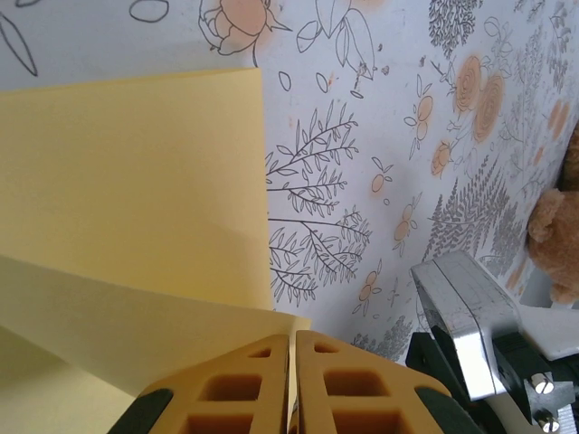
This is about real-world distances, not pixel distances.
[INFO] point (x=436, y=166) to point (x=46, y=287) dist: 18cm.
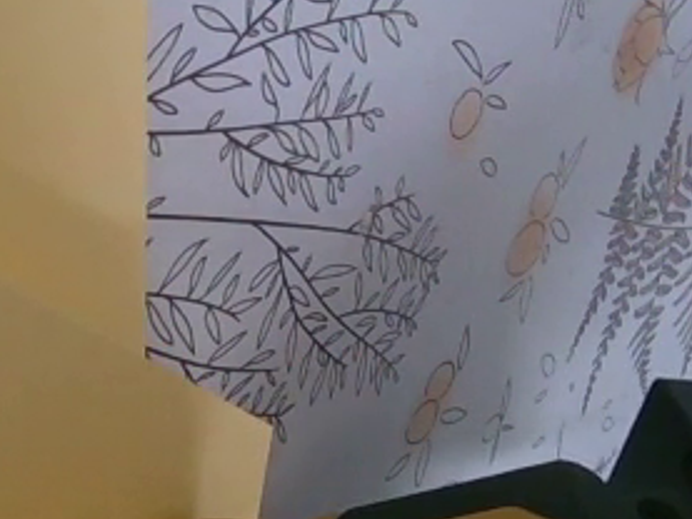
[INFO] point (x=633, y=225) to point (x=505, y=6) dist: 9cm.
